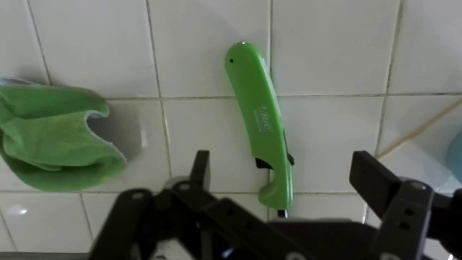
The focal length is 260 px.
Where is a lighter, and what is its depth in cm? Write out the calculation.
Location: (265, 130)
Endpoints: (247, 134), (282, 125)
Span in the image = √((282 - 247)² + (134 - 125)²) = 36 px
Actual span ≈ 3.5 cm
Depth = focal length · actual span / span in the image = 260 · 3.5 / 36 = 25.3 cm
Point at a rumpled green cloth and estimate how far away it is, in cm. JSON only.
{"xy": [61, 137], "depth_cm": 23.7}
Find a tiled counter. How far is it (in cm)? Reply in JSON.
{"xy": [209, 137], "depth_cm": 28.5}
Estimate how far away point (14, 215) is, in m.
0.339
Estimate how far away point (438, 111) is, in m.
0.264
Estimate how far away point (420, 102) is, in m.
0.262
